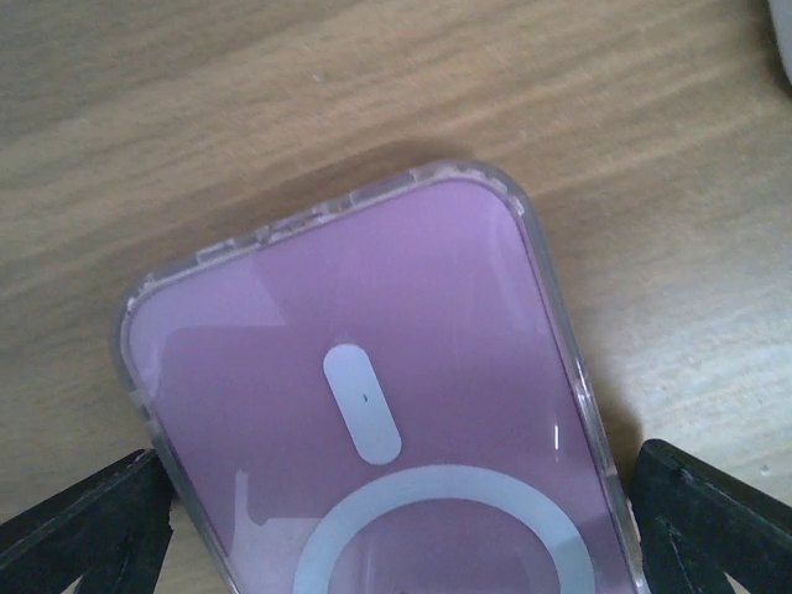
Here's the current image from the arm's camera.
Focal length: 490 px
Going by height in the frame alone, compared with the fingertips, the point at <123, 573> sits lower.
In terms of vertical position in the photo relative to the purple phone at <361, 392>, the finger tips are further down.
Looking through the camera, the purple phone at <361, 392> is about 78 mm away.
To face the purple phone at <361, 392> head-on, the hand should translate 6 mm left and 25 mm up.
